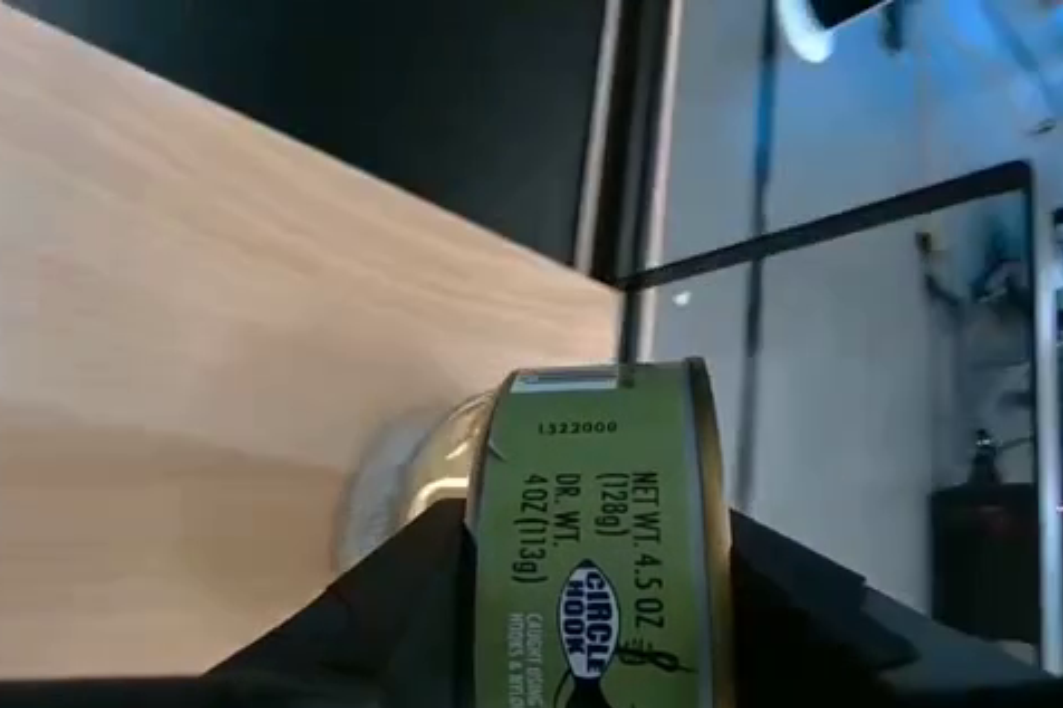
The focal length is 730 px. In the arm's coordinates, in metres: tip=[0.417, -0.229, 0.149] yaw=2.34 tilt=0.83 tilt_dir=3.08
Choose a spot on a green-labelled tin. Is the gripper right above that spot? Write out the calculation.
Green-labelled tin: pixel (604, 568)
Spot straight below the gripper: (306, 526)
Error right in the picture ≈ -0.016 m (as if seen from straight overhead; perspective puts the point's pixel right of the landing spot)
Error up in the picture ≈ -0.004 m
Picture right, in the arm's axes = (cos(yaw), sin(yaw)) = (cos(2.34), sin(2.34)) = (-0.696, 0.718)
Picture up, in the arm's axes = (-sin(yaw), cos(yaw)) = (-0.718, -0.696)
Move = error right × picture right + error up × picture up = -0.016 × (-0.696, 0.718) + (-0.004) × (-0.718, -0.696) = (0.014, -0.009) m
New position = tip + move = (0.417, -0.229) + (0.014, -0.009) = (0.431, -0.238) m
Distance to move = √(0.014² + (-0.009)²) = 0.017 m
Lined up (within 0.02 m)? 0.017 < 0.02, so yes
